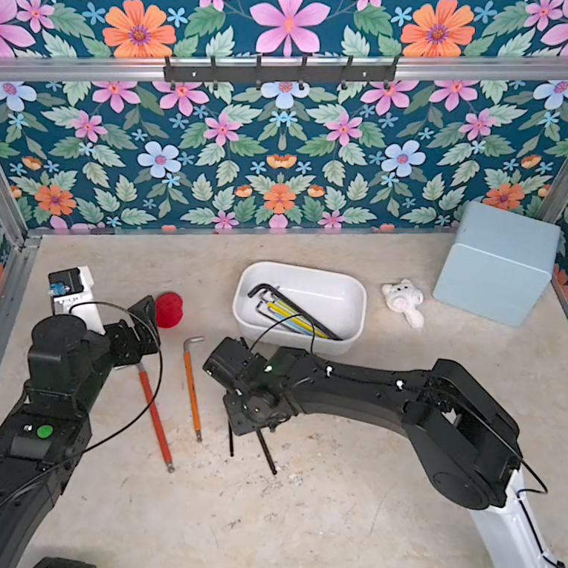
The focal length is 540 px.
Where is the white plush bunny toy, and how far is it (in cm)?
(403, 298), 106.3 cm
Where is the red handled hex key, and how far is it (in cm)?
(154, 407), 95.4 cm
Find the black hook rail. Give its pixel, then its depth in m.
(211, 72), 0.939 m
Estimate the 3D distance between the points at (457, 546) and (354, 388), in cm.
40.2
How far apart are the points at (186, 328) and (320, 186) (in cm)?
41.9
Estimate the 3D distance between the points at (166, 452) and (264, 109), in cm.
64.5
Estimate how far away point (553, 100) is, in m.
1.018
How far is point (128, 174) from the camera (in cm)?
115.6
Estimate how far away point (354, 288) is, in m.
1.059
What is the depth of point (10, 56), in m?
0.939
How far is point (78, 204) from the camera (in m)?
1.204
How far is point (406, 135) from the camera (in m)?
1.079
